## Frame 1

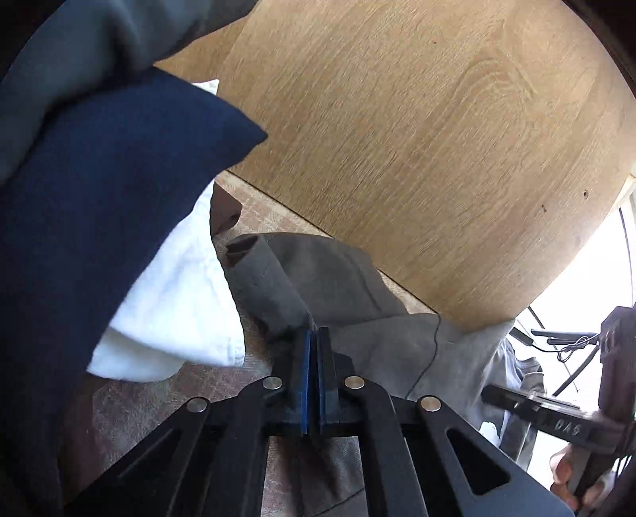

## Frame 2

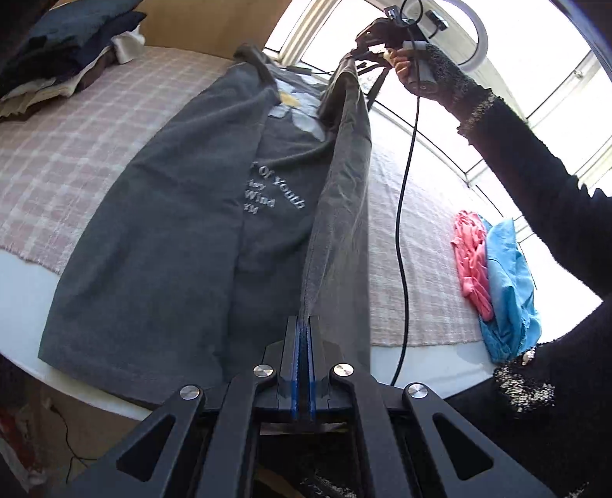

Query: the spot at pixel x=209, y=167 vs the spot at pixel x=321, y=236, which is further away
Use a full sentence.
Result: Of the spot at pixel x=209, y=167 and the spot at pixel x=321, y=236, the one sitting further away is the spot at pixel x=209, y=167.
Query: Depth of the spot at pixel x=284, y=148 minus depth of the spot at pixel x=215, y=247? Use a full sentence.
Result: Along the viewing axis, the spot at pixel x=284, y=148 lies beyond the spot at pixel x=215, y=247 by 10.3 cm.
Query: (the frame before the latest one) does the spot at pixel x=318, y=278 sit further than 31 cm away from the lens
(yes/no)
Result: No.
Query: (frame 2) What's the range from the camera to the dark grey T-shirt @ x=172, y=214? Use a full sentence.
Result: The camera sees the dark grey T-shirt @ x=172, y=214 at a depth of 15.9 cm.
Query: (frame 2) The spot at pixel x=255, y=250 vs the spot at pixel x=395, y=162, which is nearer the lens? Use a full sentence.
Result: Of the spot at pixel x=255, y=250 and the spot at pixel x=395, y=162, nearest the camera position is the spot at pixel x=255, y=250.
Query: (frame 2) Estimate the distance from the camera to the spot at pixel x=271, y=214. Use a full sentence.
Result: The spot at pixel x=271, y=214 appears at a camera distance of 20.2 cm.
